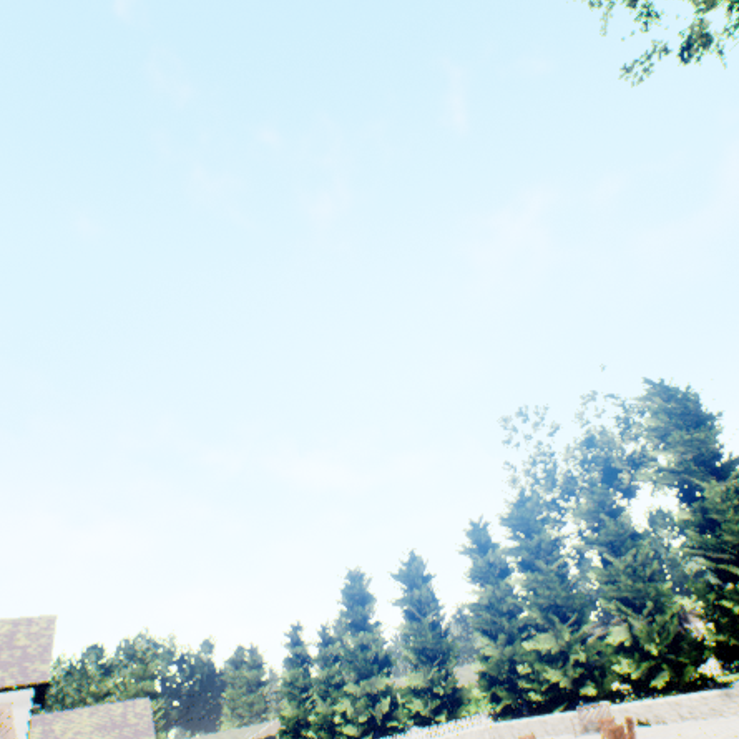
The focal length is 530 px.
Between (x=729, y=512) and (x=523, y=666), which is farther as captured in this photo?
(x=523, y=666)

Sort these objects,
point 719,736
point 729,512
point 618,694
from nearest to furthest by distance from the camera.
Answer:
point 719,736 → point 729,512 → point 618,694

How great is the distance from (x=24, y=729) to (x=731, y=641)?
32594 mm

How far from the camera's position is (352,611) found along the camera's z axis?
4474 cm

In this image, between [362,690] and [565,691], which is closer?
[565,691]

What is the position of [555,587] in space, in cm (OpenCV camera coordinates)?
(1006, 1171, 2769)

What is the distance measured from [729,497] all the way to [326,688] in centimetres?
3988

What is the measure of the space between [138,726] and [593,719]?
136 feet

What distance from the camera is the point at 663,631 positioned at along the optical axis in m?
23.5

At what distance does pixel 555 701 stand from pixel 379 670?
20201mm

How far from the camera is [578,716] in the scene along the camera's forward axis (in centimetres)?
2256

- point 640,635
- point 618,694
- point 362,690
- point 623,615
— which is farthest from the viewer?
point 362,690

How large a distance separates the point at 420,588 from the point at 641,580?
1692 centimetres

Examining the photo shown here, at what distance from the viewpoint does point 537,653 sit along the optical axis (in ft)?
89.0

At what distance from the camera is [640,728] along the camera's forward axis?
20069mm

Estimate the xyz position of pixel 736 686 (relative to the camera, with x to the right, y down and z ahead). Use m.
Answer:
(12.96, 11.19, 17.79)

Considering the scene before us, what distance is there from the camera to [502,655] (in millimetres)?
30947

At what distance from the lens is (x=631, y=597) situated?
24480mm

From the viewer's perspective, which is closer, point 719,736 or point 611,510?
point 719,736

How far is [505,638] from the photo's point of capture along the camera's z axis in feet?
102

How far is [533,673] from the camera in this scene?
1080 inches

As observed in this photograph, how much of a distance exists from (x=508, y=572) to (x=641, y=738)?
16222 mm

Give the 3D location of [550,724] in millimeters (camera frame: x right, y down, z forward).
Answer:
(8717, 16986, 24501)
